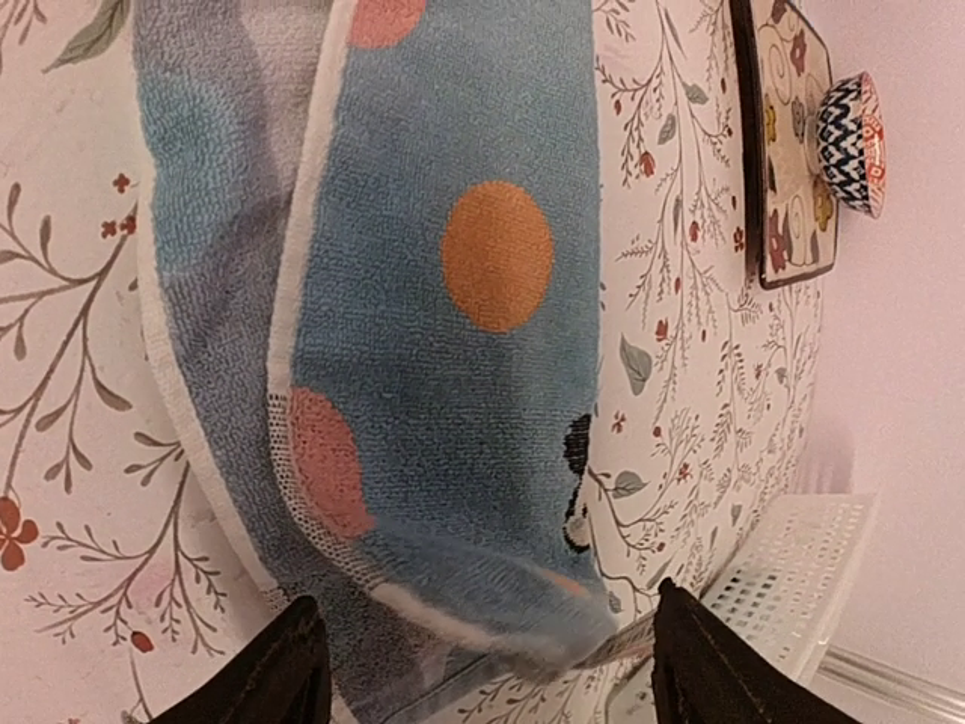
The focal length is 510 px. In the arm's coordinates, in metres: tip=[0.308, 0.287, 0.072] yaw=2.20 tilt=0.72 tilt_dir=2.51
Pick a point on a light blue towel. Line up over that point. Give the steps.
Light blue towel: pixel (370, 260)
Going straight down, the gripper lands at: (359, 513)
Offset right in the picture ≈ 0.010 m
Offset up in the picture ≈ 0.068 m
Picture right, in the arm's axes = (cos(yaw), sin(yaw)) = (cos(2.20), sin(2.20)) = (-0.589, 0.808)
Picture up, in the arm's axes = (-sin(yaw), cos(yaw)) = (-0.808, -0.589)
Move = offset right × picture right + offset up × picture up = 0.010 × (-0.589, 0.808) + 0.068 × (-0.808, -0.589) = (-0.061, -0.032) m
New position = tip + move = (0.308, 0.287) + (-0.061, -0.032) = (0.247, 0.255) m
Distance to move = √((-0.061)² + (-0.032)²) = 0.069 m
Lined up before moving (within 0.02 m)? 0.069 ≥ 0.02, so no
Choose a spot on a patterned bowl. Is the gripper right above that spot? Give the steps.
Patterned bowl: pixel (849, 116)
Going straight down, the gripper lands at: (359, 513)
Offset right in the picture ≈ 0.336 m
Offset up in the picture ≈ 0.167 m
Picture right, in the arm's axes = (cos(yaw), sin(yaw)) = (cos(2.20), sin(2.20)) = (-0.589, 0.808)
Picture up, in the arm's axes = (-sin(yaw), cos(yaw)) = (-0.808, -0.589)
Move = offset right × picture right + offset up × picture up = 0.336 × (-0.589, 0.808) + 0.167 × (-0.808, -0.589) = (-0.333, 0.173) m
New position = tip + move = (0.308, 0.287) + (-0.333, 0.173) = (-0.025, 0.460) m
Distance to move = √((-0.333)² + 0.173²) = 0.375 m
Lined up (within 0.02 m)? 0.375 ≥ 0.02, so no
